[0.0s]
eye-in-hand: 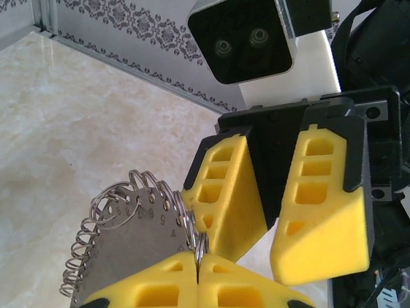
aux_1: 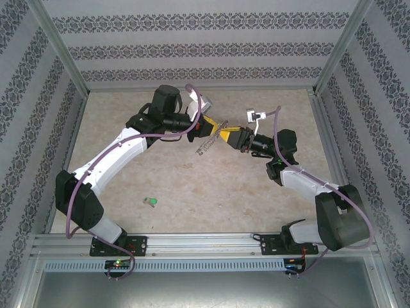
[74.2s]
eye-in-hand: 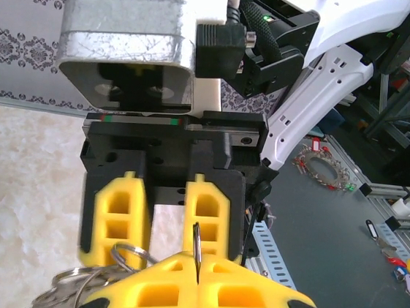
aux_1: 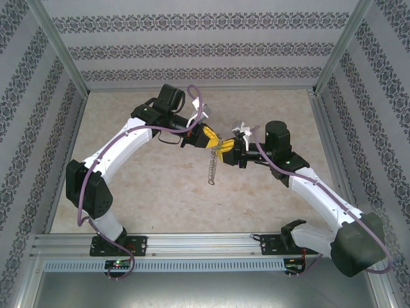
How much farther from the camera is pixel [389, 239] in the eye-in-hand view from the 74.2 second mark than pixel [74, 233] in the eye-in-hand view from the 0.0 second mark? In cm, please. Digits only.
31.3
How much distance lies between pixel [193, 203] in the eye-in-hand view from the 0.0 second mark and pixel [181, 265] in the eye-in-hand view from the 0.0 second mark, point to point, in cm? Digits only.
4.3
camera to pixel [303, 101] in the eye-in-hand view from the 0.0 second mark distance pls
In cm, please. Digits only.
14.8
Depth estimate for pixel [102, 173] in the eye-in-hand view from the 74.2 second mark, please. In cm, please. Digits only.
13.2
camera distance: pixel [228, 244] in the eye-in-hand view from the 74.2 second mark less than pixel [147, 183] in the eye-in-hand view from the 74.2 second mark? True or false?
True.
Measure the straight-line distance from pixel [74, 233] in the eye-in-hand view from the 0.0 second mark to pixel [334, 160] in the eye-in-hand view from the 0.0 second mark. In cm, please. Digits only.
36.2
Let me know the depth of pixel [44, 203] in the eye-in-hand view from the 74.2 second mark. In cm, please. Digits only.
41.5
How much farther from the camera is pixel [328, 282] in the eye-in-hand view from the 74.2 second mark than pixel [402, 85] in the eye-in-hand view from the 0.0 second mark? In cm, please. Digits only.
32.9
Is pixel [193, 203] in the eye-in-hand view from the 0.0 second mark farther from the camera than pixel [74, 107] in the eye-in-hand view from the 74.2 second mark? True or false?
False.
